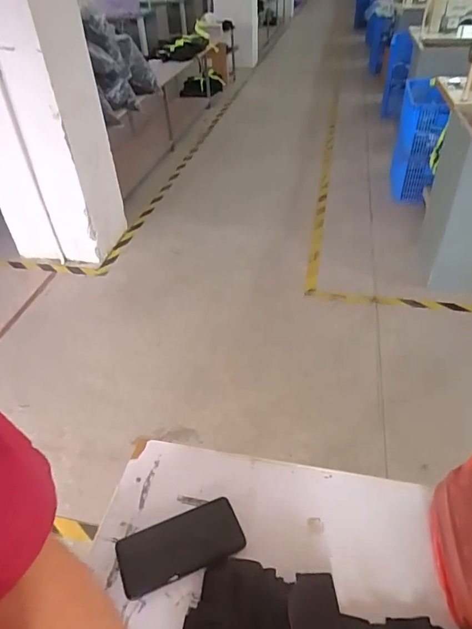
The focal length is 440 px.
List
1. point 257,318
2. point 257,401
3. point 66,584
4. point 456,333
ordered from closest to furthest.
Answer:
point 66,584, point 257,401, point 456,333, point 257,318

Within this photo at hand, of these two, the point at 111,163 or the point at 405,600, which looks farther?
the point at 111,163

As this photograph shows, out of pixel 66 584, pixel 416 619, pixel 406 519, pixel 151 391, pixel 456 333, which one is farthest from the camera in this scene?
pixel 456 333

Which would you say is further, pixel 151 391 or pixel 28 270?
pixel 28 270

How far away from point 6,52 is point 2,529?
206.0 centimetres

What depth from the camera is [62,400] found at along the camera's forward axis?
173.2 cm

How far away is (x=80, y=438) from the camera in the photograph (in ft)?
5.286

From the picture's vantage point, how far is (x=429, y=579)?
569 millimetres

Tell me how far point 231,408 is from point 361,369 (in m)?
0.778

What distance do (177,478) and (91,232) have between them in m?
2.022

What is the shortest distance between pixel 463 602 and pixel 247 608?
10.32 inches

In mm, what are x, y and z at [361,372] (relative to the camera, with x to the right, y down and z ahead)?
(609, 282, 2147)

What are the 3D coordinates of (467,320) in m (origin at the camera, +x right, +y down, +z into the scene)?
(1.095, 0.028, 2.084)

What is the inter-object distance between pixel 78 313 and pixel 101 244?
428mm

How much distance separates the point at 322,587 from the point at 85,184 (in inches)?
87.01

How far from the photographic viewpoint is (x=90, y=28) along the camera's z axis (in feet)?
6.875

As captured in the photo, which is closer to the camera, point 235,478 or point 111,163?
point 235,478

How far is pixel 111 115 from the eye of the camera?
2389 mm

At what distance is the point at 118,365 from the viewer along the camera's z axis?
2039mm

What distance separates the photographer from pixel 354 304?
2.258 meters

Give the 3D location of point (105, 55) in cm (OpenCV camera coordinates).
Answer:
(-67.2, -133.7, 227.7)

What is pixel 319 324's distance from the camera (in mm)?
2304

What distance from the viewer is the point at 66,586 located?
0.326 meters
